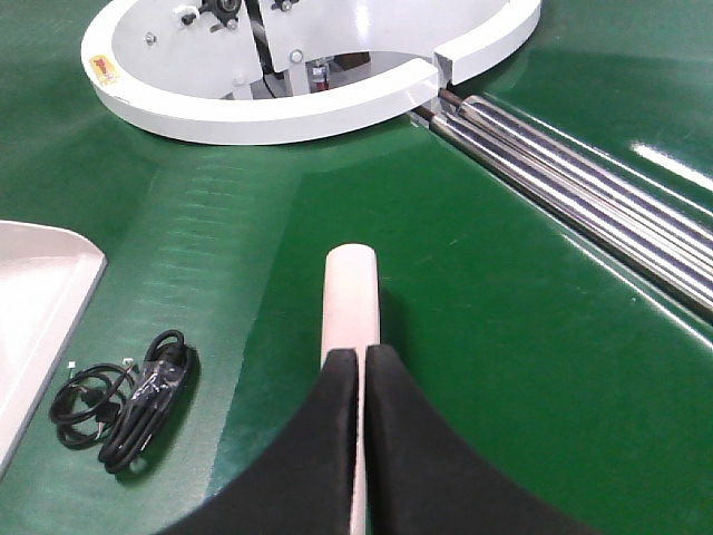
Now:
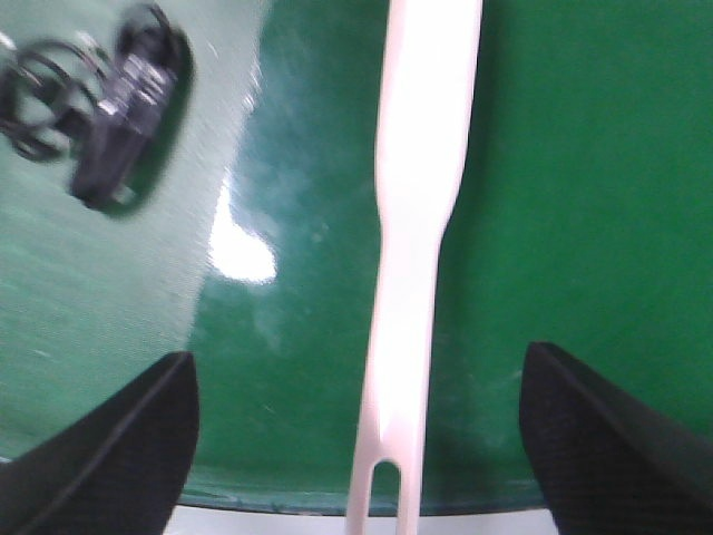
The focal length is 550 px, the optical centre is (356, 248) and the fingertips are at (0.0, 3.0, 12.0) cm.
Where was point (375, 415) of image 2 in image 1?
out of view
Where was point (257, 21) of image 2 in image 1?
[245, 335]
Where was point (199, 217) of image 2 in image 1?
[195, 475]
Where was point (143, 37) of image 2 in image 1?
[166, 349]
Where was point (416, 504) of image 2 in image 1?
out of view
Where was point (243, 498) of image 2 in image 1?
out of view
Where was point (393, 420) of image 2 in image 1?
out of view
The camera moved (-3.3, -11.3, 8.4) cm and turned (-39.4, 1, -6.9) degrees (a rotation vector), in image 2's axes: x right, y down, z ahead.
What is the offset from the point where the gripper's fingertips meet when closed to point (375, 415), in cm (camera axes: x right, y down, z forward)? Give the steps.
Match in image 1: out of view, so can't triangulate
Depth ≈ 20.7 cm
Right of the camera = (x - centre x) · depth / focal length = (375 - 356) · 20.7 / 550 = 0.7 cm
Down from the camera = (y - centre y) · depth / focal length = (415 - 248) · 20.7 / 550 = 6.3 cm
Offset = (right, down, depth) - fingertips = (0.7, 6.3, 20.7) - (0.0, 3.0, 12.0) = (0.7, 3.3, 8.7) cm
If I closed now, would that point be between the fingertips? no
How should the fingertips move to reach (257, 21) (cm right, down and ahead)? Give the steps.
Match in image 1: (245, 335)
Lens distortion: small
Corrected for the turn = (245, 335) rotated by (39.4, -1, 6.9) degrees = (231, -93)
Shift in y = -93 - 21 = -114 px
Pixels from centre = -93 - 248 = -341 px
Depth = (focal length · move down - pixels from centre · move ahead) / shift = (550 · (-11.3) - (-341) · 8.4) / (-114) = (-6215 - (-2864.4)) / (-114) = -3350.6 / (-114) = 29.4 cm
Right of the camera = (x - centre x) · depth / focal length = (257 - 356) · 29.4 / 550 = -5.3 cm
Down from the camera = (y - centre y) · depth / focal length = (21 - 248) · 29.4 / 550 = -12.1 cm
Offset = (right, down, depth) - fingertips = (-5.3, -12.1, 29.4) - (0.0, 3.0, 12.0) = (-5.3, -15.1, 17.4) cm
If I closed now, would that point be between the fingertips? no
